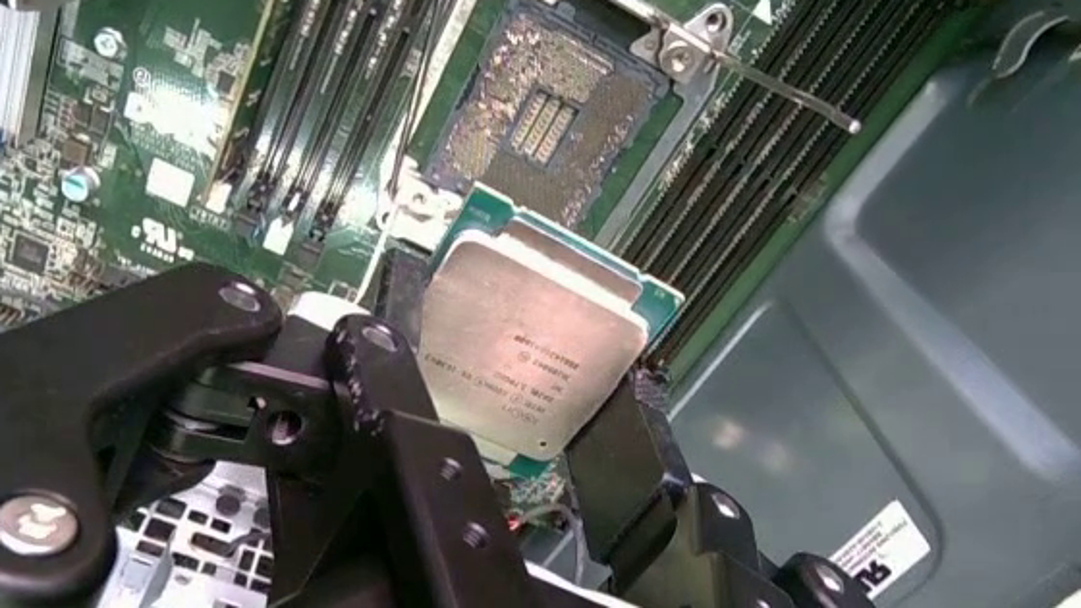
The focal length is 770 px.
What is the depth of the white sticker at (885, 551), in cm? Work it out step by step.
Physical size ≈ 1.4 cm
Edges: (863, 527), (904, 573)
Apparent size = √((904 − 863)² + (573 − 527)²) = 62 px
Distance = focal length × physical size ÷ apparent size = 770 × 1.4 ÷ 62 = 17.4 cm
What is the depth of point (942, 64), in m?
0.21
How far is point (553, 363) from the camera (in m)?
0.15
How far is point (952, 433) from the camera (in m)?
0.17
